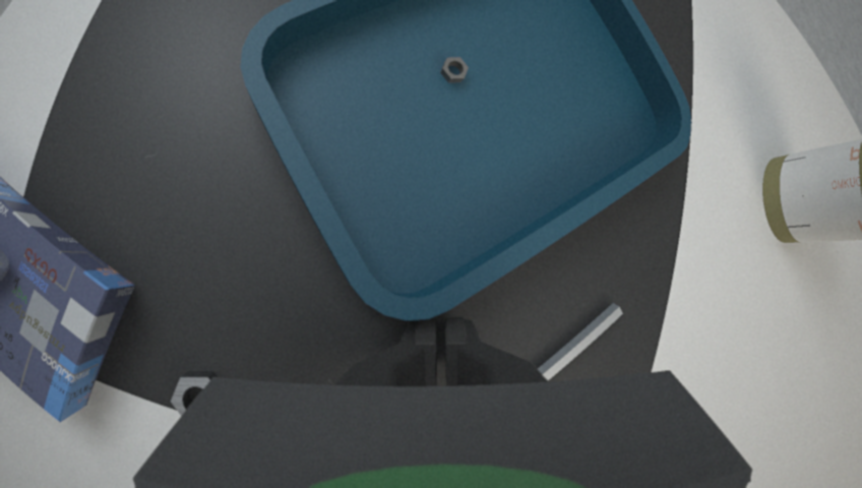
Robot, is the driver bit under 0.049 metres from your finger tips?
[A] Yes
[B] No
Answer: [B]
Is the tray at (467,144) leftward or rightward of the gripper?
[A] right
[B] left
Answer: [A]
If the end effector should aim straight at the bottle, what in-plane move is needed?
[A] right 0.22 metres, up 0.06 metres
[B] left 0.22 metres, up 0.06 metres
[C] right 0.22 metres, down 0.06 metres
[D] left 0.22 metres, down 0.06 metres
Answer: [A]
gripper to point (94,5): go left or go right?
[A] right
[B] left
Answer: [B]
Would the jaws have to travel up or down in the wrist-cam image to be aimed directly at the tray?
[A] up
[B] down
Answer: [A]
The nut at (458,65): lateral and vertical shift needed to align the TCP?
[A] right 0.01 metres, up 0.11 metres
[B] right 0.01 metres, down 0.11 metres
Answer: [A]
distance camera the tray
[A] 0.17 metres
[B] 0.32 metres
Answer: [A]
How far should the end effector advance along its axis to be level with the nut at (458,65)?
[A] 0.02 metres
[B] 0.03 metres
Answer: [B]
